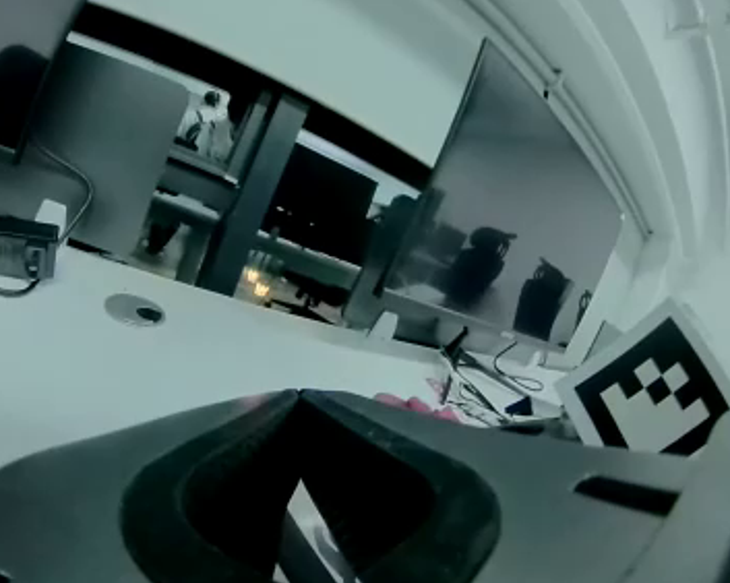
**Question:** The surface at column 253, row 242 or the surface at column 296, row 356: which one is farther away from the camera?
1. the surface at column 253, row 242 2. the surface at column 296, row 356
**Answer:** 1. the surface at column 253, row 242

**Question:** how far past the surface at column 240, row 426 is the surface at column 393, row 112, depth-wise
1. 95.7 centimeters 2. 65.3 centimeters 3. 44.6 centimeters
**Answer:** 2. 65.3 centimeters

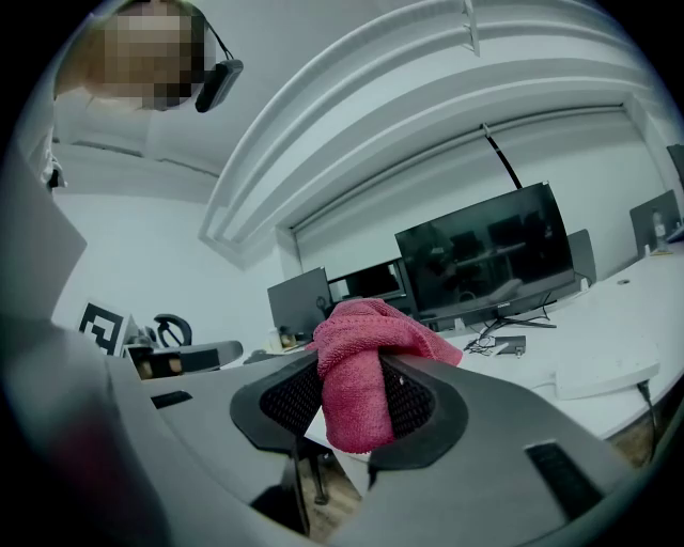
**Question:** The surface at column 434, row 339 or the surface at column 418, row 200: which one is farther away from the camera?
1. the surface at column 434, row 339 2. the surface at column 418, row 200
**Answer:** 2. the surface at column 418, row 200

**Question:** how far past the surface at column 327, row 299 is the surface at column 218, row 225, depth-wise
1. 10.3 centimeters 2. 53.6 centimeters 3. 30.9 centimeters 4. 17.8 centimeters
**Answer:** 2. 53.6 centimeters

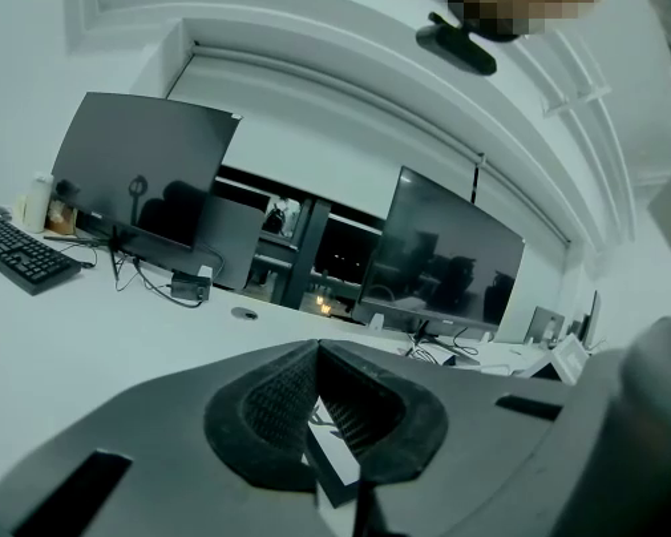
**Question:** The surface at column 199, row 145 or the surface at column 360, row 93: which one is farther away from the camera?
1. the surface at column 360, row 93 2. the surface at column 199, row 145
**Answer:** 1. the surface at column 360, row 93

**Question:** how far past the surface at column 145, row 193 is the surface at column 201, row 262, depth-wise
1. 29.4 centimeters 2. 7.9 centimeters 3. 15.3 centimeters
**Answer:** 3. 15.3 centimeters

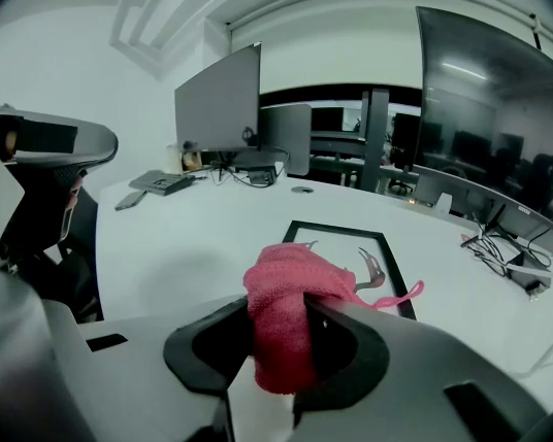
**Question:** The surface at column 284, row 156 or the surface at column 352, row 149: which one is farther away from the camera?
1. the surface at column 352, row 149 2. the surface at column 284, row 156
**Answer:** 1. the surface at column 352, row 149

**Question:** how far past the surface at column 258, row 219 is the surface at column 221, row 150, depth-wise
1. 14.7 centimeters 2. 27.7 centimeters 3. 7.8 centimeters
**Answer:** 2. 27.7 centimeters

